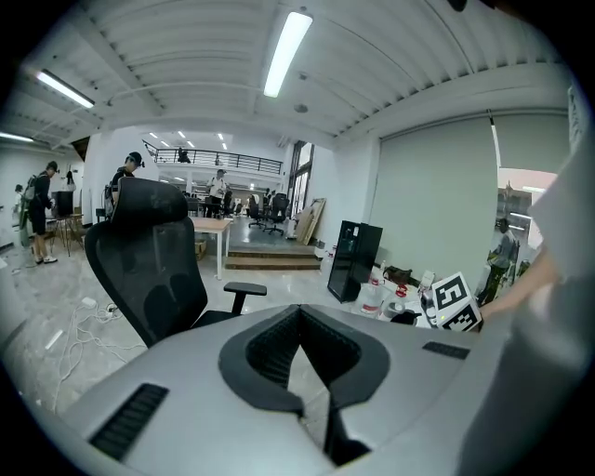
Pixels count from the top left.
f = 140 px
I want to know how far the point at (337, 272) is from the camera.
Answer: about 197.8 cm
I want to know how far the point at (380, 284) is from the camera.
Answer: about 143.7 cm
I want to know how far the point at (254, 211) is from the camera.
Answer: about 491.9 cm
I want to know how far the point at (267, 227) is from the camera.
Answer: about 473.8 cm
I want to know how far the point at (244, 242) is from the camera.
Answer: about 312.7 cm
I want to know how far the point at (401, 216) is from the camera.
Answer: about 181.1 cm
